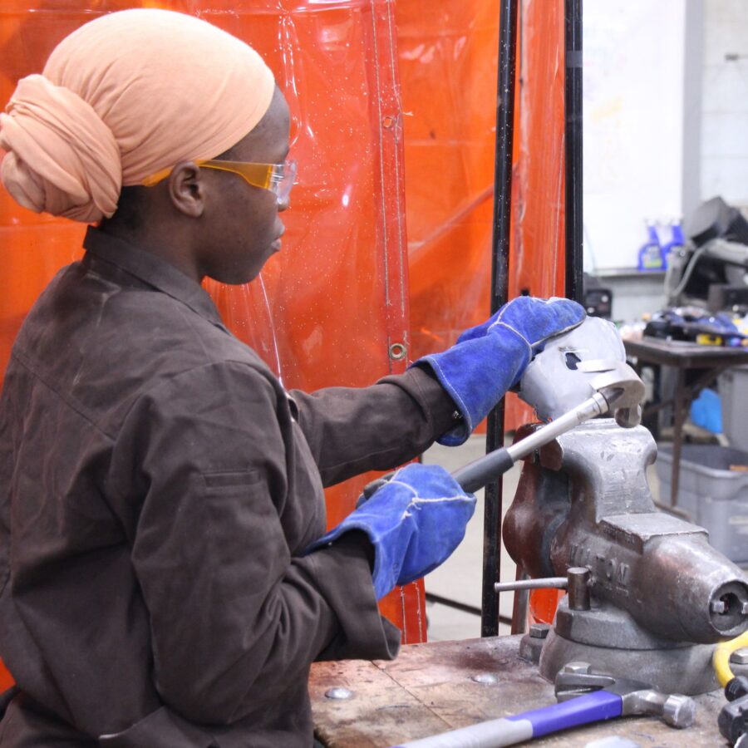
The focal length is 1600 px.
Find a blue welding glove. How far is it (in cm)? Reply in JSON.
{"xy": [410, 524], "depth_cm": 167.3}
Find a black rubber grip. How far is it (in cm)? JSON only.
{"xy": [483, 470], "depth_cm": 180.6}
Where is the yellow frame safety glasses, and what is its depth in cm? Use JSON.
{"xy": [248, 173], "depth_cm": 163.3}
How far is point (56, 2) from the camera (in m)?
2.354
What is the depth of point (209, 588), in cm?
150.1
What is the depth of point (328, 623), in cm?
160.0
